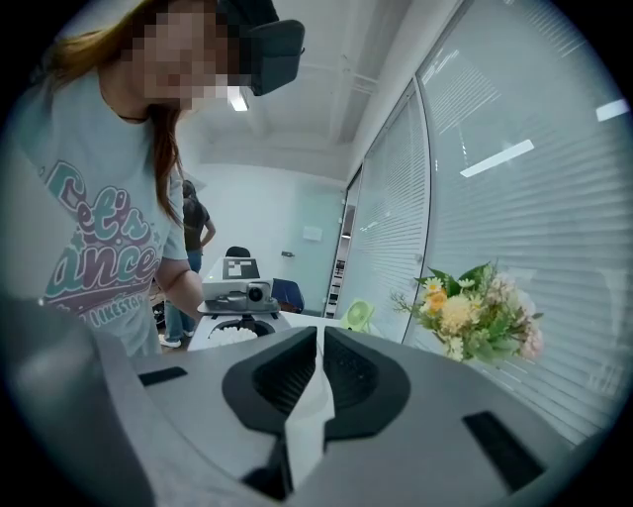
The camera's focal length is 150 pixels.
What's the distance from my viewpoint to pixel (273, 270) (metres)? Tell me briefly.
Approximately 2.33 m.
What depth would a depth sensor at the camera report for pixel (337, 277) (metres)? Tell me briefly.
Somewhere near 2.42 m.
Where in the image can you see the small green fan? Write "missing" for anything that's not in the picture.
(358, 315)
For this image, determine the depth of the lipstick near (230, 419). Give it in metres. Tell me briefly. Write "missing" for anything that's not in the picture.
missing
